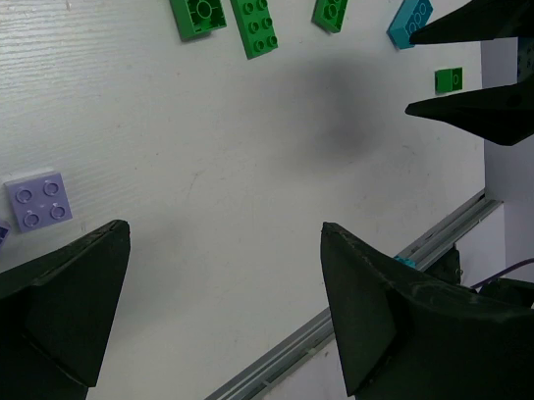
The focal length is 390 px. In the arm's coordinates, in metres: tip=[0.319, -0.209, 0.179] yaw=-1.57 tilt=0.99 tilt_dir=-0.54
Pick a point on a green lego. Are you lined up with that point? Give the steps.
Green lego: pixel (249, 4)
Where the gripper would land if it went straight down: (93, 195)
Offset right in the picture ≈ 0.129 m
Offset up in the picture ≈ 0.157 m
Picture right, in the arm's axes = (cos(yaw), sin(yaw)) = (cos(-1.57), sin(-1.57)) = (0.001, -1.000)
Picture up, in the arm's axes = (-sin(yaw), cos(yaw)) = (1.000, 0.001)
Move = offset right × picture right + offset up × picture up = 0.129 × (0.001, -1.000) + 0.157 × (1.000, 0.001) = (0.157, -0.129) m
Target = tip + move = (0.319, -0.209) + (0.157, -0.129) = (0.476, -0.338) m
Length of the move = √(0.157² + (-0.129)²) = 0.203 m
Lined up (within 0.02 m)? 0.203 ≥ 0.02, so no
